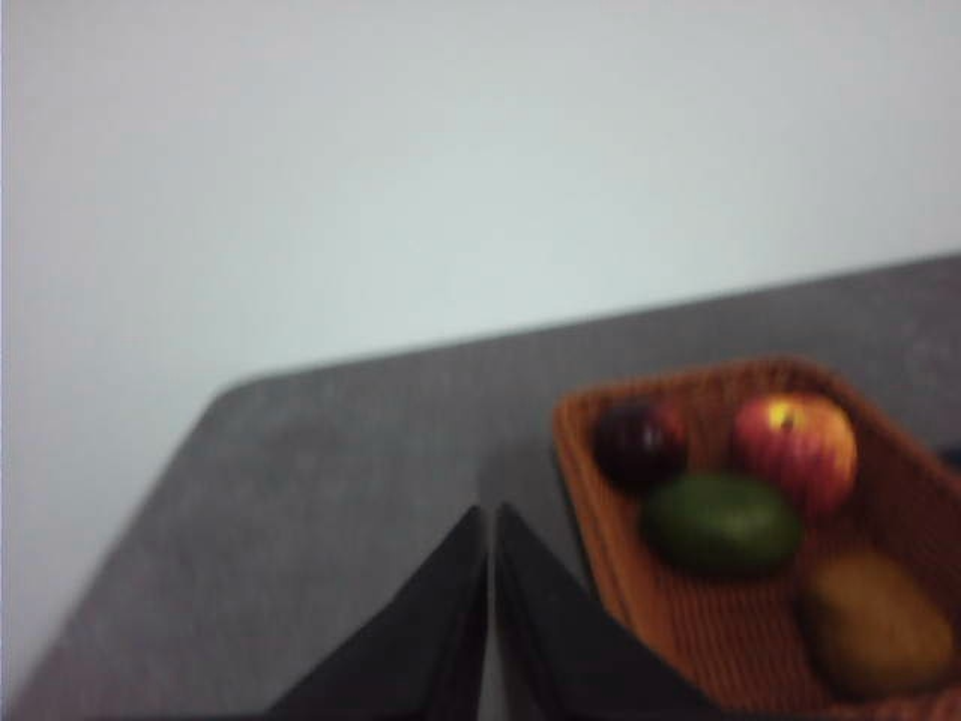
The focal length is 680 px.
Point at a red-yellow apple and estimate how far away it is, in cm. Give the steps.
Pixel: (792, 436)
Edges: (770, 481), (832, 404)
Span in the image = sqrt((832 - 770)^2 + (481 - 404)^2) = 99 px
Physical span: about 6.0 cm
Distance = focal length * physical span / span in the image = 680 * 6.0 / 99 = 41.2 cm
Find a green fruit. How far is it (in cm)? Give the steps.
Pixel: (715, 524)
Edges: (719, 575), (724, 474)
Span in the image = sqrt((724 - 719)^2 + (575 - 474)^2) = 101 px
Physical span: about 5.3 cm
Distance = focal length * physical span / span in the image = 680 * 5.3 / 101 = 35.7 cm
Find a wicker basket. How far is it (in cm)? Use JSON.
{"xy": [729, 637], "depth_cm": 34.6}
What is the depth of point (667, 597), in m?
0.374
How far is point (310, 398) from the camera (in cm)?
69.3
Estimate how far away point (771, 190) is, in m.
0.725
